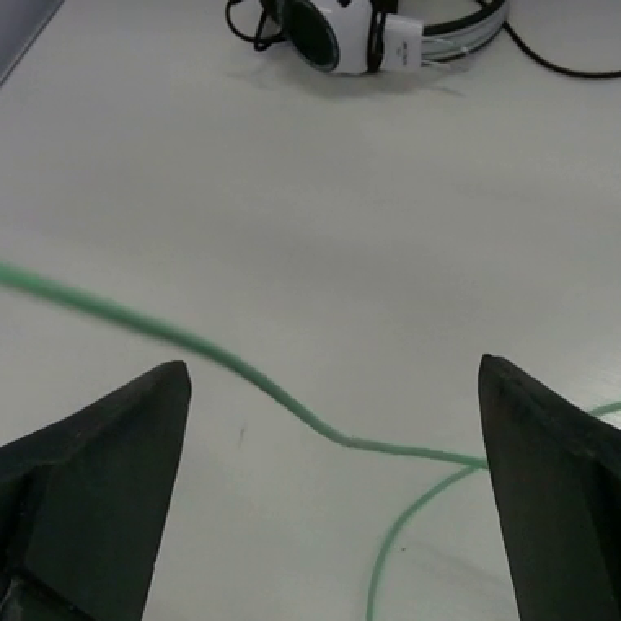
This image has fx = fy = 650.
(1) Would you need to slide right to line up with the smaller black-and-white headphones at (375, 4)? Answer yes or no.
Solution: Yes.
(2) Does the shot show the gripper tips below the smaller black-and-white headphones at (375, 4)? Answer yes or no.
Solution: Yes.
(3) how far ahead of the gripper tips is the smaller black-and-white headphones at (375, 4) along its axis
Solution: Roughly 0.372 m.
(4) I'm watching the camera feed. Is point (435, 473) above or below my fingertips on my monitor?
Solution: Below.
